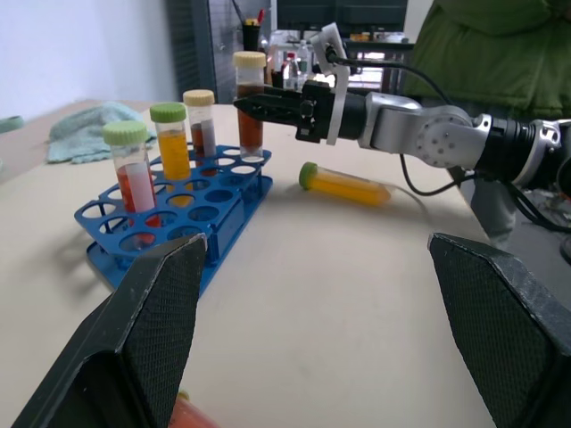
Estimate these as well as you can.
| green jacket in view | yes |
